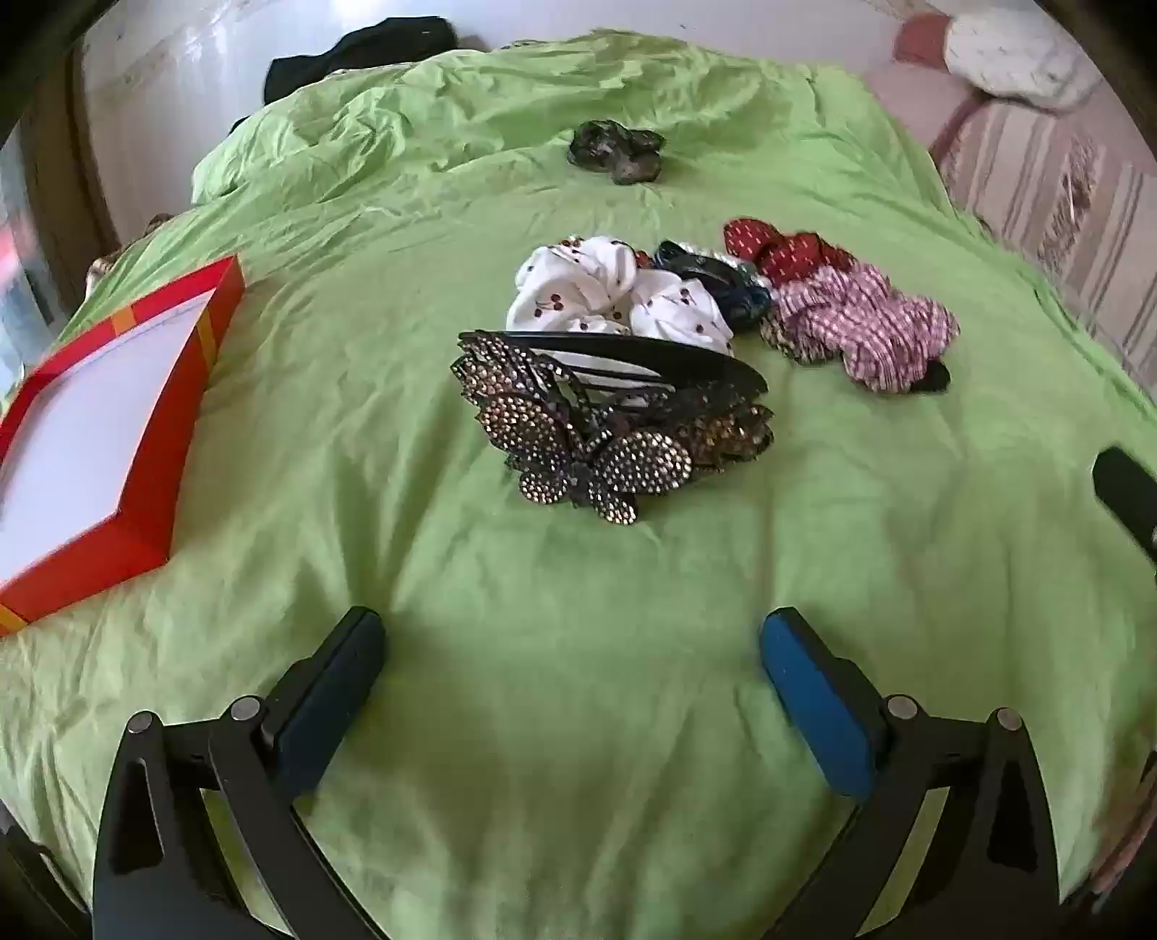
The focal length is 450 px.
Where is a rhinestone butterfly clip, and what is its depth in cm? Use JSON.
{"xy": [596, 435], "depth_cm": 11.2}
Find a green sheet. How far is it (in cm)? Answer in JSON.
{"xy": [572, 752], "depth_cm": 8.1}
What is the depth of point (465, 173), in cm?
36.0
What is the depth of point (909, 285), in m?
0.25
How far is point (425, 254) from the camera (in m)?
0.24
